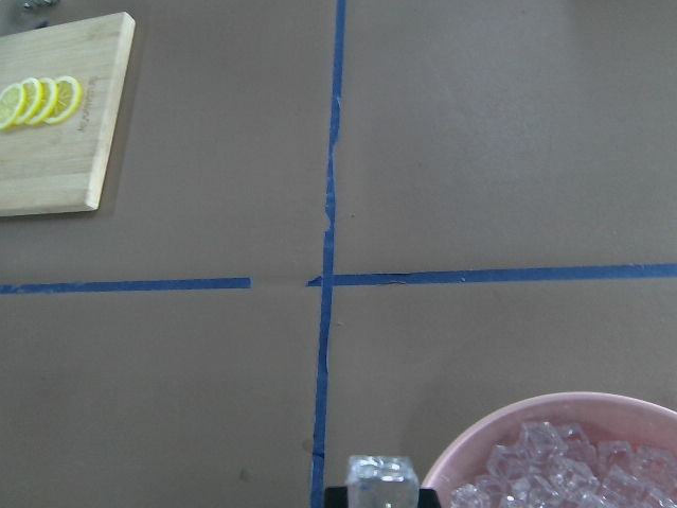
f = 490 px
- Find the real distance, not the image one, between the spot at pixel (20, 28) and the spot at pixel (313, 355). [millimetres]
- Around 591 mm
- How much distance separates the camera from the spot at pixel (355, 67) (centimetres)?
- Around 48.1 cm
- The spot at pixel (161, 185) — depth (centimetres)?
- Around 50.5 cm
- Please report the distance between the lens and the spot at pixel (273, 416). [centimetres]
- Around 40.5 cm
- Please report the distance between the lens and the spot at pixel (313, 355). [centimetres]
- Around 41.1 cm
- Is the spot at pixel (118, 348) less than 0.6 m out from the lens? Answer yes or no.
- Yes
